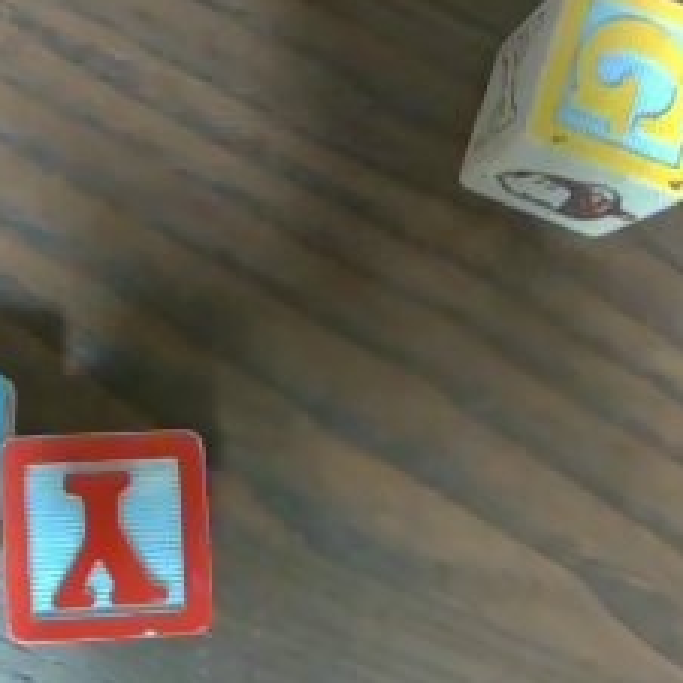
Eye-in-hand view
What's the grasp width for the red-framed cube located at (107, 521)? Roughly is fine. 3 cm
What distance separates the yellow cube located at (618, 58) from the red-framed cube located at (107, 521)? Roughly is fine. 11 cm
